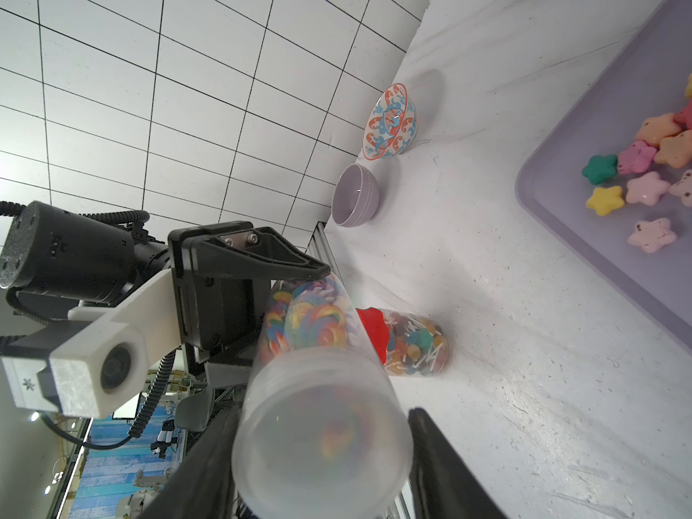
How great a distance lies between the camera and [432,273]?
0.426 m

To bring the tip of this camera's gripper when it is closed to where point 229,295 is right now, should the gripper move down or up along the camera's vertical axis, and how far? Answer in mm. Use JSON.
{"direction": "up", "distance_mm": 27}

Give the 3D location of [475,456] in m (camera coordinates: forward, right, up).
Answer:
(0.323, 0.137, -0.197)

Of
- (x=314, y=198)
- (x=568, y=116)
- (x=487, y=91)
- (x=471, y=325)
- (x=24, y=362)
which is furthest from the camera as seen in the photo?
(x=314, y=198)

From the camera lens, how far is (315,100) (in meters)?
0.632

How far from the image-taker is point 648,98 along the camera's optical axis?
0.846 ft

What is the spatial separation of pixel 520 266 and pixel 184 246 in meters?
0.322

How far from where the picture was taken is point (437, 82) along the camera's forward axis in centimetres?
49.6

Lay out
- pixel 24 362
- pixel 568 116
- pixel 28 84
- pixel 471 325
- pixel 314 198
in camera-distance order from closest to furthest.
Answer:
pixel 24 362 < pixel 568 116 < pixel 471 325 < pixel 28 84 < pixel 314 198

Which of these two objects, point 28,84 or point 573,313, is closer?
point 573,313

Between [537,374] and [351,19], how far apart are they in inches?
24.98

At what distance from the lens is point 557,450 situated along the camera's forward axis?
266 mm

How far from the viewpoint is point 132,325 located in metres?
0.148

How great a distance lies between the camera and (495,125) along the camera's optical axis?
383 millimetres

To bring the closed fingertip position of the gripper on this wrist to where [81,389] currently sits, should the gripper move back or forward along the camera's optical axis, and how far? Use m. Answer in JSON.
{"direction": "forward", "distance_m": 0.020}

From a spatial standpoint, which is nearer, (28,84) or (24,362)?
(24,362)

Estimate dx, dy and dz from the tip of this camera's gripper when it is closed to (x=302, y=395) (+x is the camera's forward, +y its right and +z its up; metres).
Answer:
(-0.017, -0.005, 0.016)

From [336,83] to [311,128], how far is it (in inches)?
3.97

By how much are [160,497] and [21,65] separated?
2.425ft

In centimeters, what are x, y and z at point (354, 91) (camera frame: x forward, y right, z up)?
(65.0, 1.5, 34.8)

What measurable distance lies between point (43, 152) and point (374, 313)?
2.304ft

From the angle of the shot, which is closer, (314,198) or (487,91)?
(487,91)

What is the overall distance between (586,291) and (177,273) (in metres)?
0.333

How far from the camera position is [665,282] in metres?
0.230

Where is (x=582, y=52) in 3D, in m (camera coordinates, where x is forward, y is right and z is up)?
(0.310, 0.235, 0.193)

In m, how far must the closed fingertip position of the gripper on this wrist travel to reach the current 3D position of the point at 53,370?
0.118

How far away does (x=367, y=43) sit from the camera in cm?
60.6
